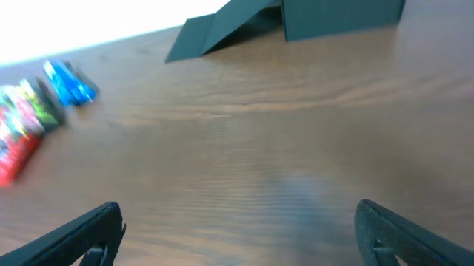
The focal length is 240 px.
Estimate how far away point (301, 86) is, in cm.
33.4
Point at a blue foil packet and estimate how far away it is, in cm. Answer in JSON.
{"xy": [76, 93], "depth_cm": 43.2}
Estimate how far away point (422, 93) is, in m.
0.277
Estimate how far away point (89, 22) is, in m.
0.645
